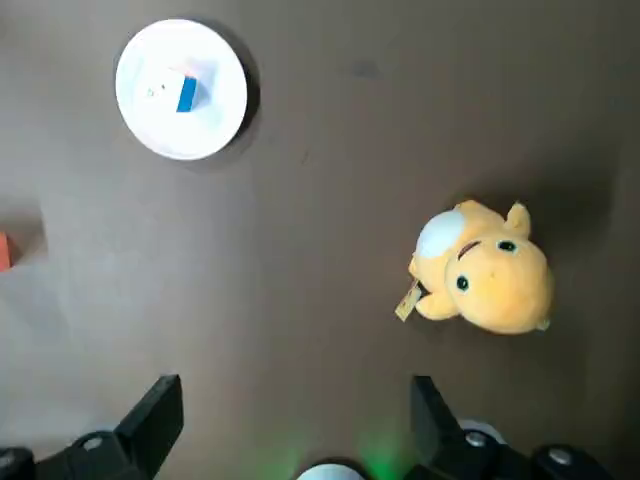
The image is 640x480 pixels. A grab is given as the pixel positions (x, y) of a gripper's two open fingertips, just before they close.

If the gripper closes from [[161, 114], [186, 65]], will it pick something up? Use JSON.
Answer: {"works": true}

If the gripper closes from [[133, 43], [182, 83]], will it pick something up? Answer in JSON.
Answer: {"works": false, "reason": "finger_hits_object"}

